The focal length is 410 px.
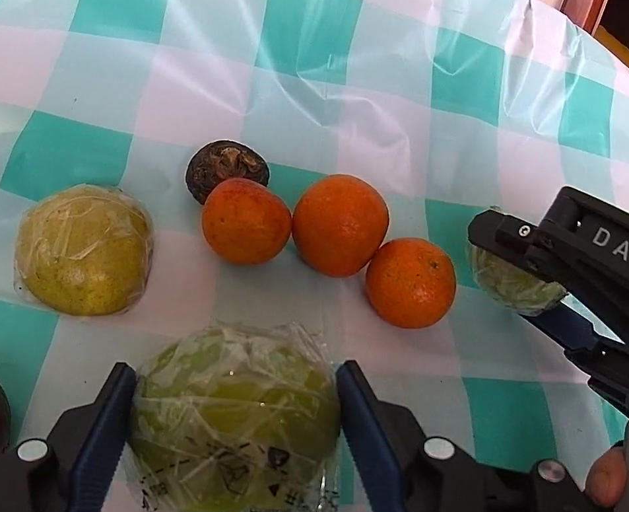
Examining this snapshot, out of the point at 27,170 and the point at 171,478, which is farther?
the point at 27,170

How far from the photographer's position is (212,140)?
210 mm

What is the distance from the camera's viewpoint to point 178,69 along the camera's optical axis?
7.89 inches

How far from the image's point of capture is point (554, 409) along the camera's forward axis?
0.174m

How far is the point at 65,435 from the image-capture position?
0.068 m

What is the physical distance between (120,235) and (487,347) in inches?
6.89

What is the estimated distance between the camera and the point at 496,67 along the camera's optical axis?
235 millimetres

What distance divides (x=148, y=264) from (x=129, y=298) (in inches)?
0.77

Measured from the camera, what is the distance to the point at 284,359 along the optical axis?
0.332 feet

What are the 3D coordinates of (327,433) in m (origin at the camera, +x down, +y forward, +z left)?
(0.045, 0.097, -0.005)

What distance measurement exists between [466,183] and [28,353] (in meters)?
0.249

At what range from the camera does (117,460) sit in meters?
0.080

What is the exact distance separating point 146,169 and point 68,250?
0.077 m

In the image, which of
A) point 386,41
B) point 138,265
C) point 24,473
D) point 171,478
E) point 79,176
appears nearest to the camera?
point 24,473

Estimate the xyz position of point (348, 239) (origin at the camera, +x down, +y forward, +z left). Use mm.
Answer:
(-7, 162, -14)

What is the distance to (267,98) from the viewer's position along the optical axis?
21.9 centimetres

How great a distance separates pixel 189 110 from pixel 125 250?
0.338 ft

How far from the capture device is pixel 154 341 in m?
0.138

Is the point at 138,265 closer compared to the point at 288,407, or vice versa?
the point at 288,407

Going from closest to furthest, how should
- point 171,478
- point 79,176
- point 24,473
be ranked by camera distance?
1. point 24,473
2. point 171,478
3. point 79,176

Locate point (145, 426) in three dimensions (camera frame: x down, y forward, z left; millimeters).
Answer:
(41, 86, 39)

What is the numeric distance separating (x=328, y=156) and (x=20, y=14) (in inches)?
8.09

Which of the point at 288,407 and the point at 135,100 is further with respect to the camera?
the point at 135,100
